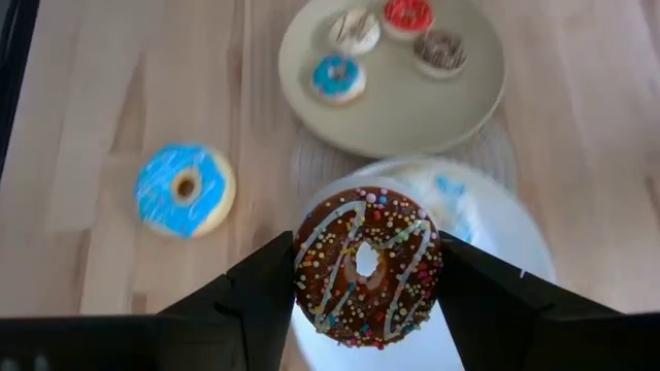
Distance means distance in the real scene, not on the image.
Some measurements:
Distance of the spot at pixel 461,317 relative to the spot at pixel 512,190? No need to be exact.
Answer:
24 centimeters.
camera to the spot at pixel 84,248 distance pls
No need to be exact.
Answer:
29 centimeters.
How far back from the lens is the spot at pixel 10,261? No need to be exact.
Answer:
29 centimeters.
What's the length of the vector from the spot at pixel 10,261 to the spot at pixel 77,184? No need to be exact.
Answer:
8 centimeters.
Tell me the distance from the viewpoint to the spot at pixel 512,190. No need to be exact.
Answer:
29 centimeters.
